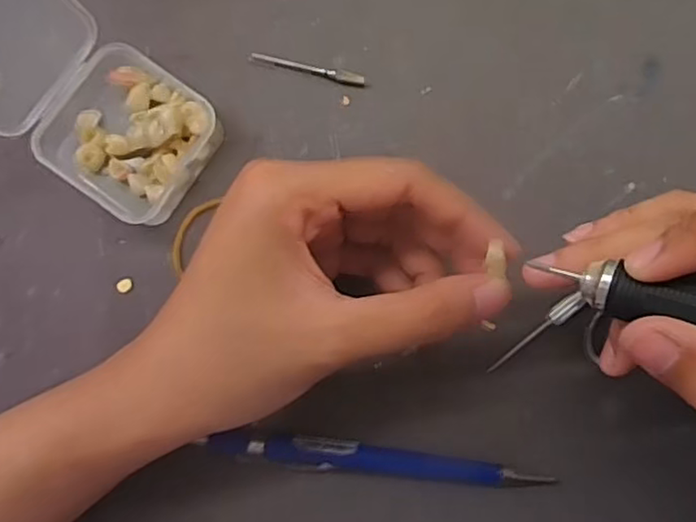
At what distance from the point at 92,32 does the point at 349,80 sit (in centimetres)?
9.8

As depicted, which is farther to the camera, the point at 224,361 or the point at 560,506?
the point at 560,506

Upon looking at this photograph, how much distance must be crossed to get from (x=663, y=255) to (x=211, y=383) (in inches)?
5.31

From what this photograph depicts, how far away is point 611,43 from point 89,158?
212 millimetres

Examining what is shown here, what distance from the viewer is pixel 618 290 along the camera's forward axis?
0.160 m

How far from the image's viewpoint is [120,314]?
0.846 feet

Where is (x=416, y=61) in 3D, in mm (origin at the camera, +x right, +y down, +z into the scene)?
(29, -82, 257)

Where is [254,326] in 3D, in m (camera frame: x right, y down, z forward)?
(-0.028, 0.020, 0.194)

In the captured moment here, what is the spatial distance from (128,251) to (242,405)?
9.8 centimetres

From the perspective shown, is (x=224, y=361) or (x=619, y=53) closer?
(x=224, y=361)

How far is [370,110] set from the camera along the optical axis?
25.8 centimetres

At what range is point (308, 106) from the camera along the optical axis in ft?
0.854

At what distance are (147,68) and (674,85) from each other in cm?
21.0

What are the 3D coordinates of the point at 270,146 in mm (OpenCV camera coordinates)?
(-31, -46, 262)

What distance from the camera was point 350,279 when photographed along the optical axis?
0.239 m

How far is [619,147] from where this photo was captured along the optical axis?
0.239 meters

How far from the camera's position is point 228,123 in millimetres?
262

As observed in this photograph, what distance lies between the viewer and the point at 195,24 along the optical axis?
26.8 cm

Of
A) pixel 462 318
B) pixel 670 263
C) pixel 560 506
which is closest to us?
pixel 670 263

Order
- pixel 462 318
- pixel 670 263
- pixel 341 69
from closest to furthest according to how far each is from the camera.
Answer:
pixel 670 263, pixel 462 318, pixel 341 69

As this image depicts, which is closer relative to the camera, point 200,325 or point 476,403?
point 200,325

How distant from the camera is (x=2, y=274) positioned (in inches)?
10.55
